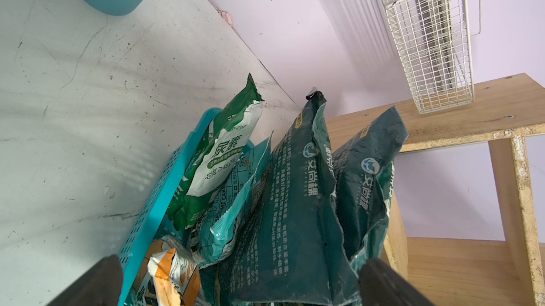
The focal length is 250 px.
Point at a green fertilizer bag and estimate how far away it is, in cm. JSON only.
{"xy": [229, 130], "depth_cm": 23.8}
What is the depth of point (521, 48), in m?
0.518
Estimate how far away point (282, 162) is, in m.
0.286
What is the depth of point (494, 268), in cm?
55.2
